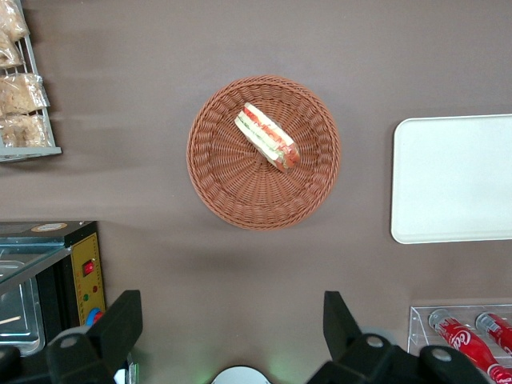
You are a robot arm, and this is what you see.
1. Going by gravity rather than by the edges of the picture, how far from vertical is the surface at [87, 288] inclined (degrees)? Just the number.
1
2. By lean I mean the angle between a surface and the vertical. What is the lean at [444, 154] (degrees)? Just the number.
90
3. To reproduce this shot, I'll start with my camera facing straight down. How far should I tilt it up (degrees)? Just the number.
10
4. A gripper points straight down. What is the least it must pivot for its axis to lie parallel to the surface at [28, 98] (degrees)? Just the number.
81
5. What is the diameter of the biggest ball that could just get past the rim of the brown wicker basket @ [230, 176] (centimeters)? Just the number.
27.5
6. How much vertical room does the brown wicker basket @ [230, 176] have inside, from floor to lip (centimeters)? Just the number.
4.6
